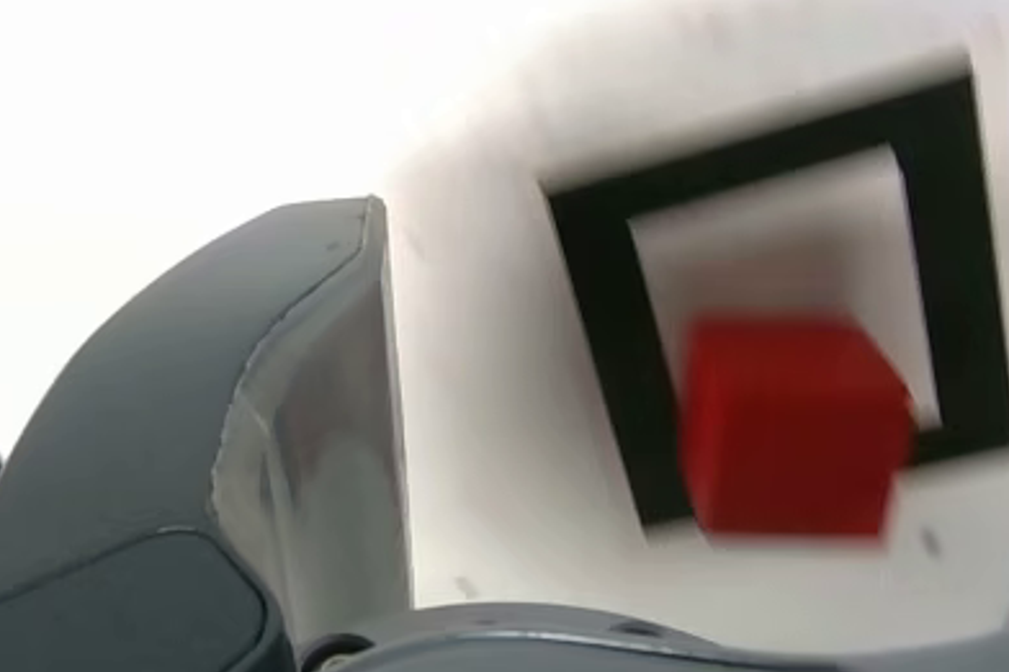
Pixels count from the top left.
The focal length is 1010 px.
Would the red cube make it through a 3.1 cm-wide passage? no
